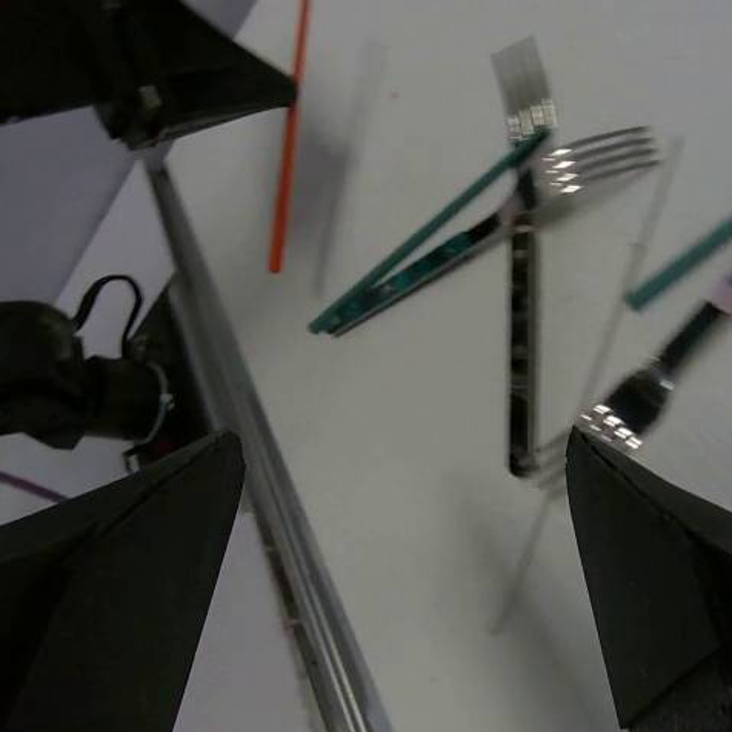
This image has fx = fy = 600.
### In the photo, does the teal stick at (515, 157) appear to the left of the hand?
No

### From the tips of the fingers, how far forward along the approach axis is the teal stick at (515, 157)? Report lengths in meters.
0.201 m

